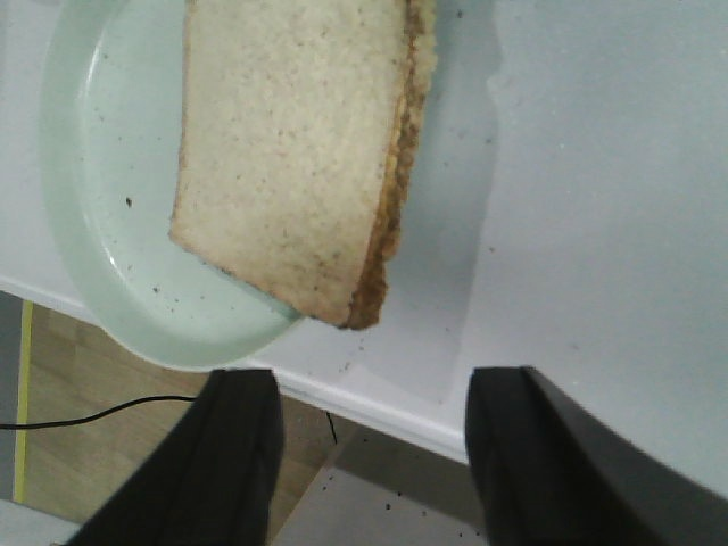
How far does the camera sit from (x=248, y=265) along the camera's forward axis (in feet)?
0.65

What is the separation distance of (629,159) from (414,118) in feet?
0.21

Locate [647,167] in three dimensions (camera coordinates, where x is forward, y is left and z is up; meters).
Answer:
(0.165, -0.084, 0.027)

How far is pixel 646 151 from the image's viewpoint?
0.542ft

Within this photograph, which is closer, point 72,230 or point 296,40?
point 296,40

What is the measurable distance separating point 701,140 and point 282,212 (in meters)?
0.13

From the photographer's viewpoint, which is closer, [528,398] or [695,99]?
[528,398]

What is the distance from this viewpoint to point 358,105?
168 millimetres

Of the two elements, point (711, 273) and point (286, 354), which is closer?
point (711, 273)

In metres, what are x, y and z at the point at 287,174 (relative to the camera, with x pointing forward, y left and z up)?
(0.185, 0.024, 0.028)

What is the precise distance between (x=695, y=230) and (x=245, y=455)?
0.14 meters

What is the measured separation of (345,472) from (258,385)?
2.072 feet

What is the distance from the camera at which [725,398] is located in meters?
0.16

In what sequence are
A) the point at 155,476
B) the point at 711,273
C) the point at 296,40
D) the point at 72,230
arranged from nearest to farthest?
the point at 155,476, the point at 711,273, the point at 296,40, the point at 72,230

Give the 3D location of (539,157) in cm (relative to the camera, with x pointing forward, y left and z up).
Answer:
(18.0, -5.7, 3.3)

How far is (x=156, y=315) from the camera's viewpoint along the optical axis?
26.0cm

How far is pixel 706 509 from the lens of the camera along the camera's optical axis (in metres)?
0.07

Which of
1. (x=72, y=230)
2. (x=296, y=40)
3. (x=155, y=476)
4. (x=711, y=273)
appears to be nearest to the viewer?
(x=155, y=476)

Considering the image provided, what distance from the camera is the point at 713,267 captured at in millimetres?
158

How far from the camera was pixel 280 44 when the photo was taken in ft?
0.61

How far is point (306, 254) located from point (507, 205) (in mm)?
68

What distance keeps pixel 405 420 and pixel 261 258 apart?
0.263 feet

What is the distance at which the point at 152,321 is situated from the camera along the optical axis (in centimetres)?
25.6
